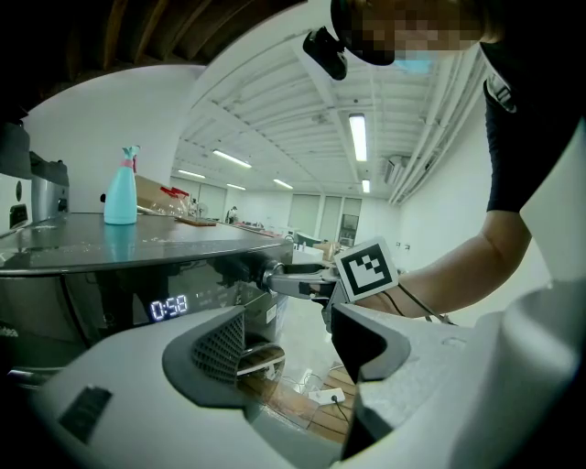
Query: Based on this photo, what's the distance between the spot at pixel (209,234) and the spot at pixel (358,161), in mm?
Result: 4032 millimeters.
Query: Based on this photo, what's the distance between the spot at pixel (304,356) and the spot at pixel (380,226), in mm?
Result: 4867 millimeters.
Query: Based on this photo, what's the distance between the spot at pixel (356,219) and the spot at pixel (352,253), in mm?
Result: 5287 millimeters.
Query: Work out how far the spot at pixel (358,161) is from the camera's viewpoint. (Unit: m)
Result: 3.163 meters.
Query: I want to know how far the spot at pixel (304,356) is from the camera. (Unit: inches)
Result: 40.9 inches.
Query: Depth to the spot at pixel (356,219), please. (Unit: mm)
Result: 4813 millimeters.
